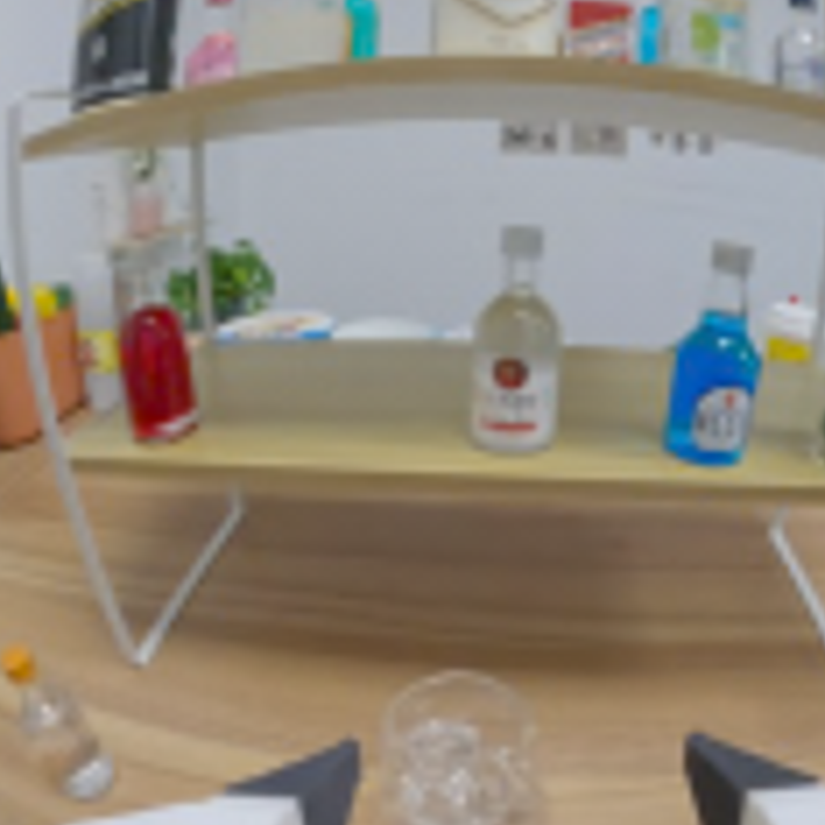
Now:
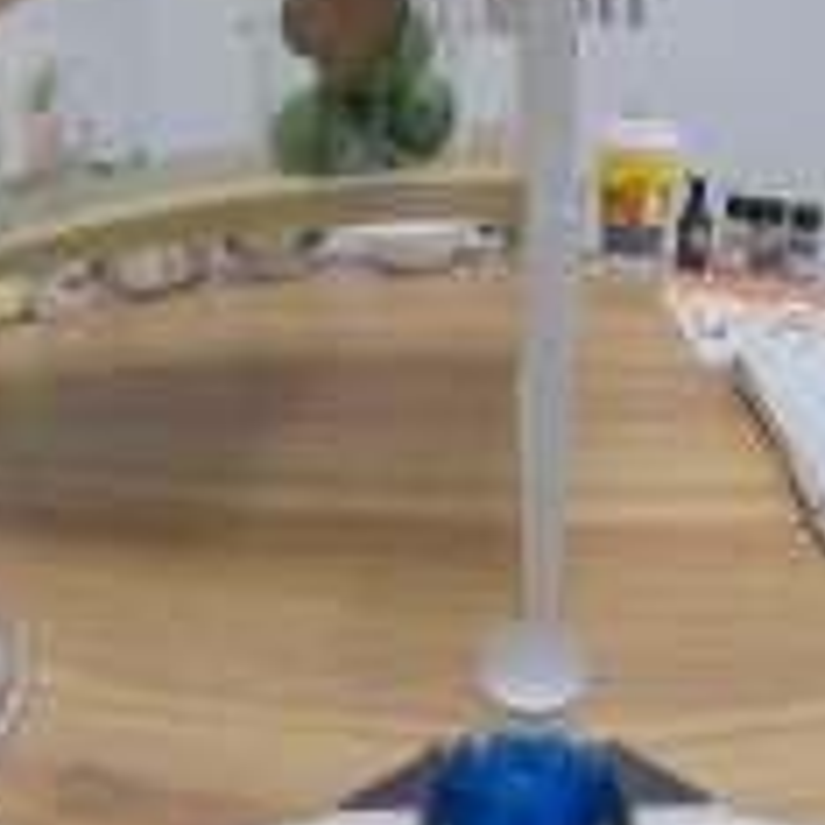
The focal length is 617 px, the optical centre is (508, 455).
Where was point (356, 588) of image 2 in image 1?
[754, 690]
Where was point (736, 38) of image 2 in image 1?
[794, 165]
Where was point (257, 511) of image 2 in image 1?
[654, 643]
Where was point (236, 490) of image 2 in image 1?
[625, 627]
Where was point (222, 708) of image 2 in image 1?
hidden
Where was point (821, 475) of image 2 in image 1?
out of view
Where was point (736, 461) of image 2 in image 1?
out of view
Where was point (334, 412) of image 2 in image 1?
[657, 562]
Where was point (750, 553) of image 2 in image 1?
out of view
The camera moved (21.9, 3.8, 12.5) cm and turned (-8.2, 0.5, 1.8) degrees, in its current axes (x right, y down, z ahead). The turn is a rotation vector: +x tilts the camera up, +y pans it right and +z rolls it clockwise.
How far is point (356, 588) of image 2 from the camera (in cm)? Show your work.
In image 1: (754, 690)
Lens distortion: too large to triangulate
Depth ≈ 24.3 cm
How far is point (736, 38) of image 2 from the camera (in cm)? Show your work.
In image 1: (794, 165)
Lens distortion: too large to triangulate
Depth ≈ 152.6 cm
